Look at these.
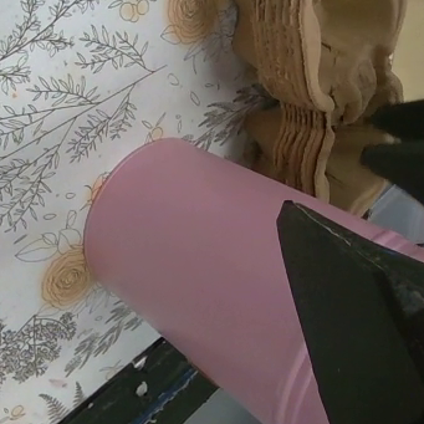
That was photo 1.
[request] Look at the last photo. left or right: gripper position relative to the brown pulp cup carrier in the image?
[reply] Left
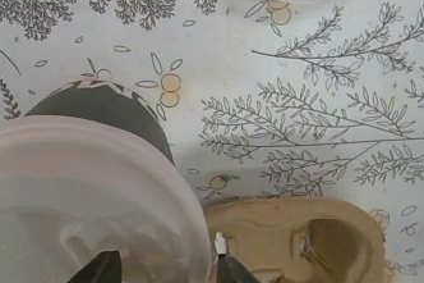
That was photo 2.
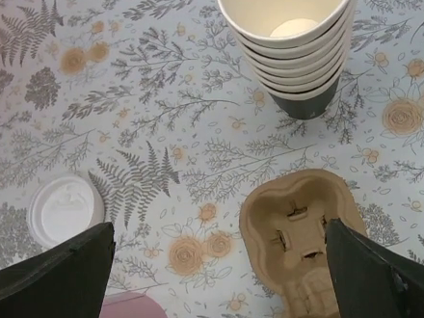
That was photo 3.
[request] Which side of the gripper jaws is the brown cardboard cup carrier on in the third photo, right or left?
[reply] Right
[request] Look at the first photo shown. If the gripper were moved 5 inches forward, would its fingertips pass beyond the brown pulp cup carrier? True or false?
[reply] False
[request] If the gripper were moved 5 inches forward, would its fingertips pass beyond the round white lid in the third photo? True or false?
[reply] False
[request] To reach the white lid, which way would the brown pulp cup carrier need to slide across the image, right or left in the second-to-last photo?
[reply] Left
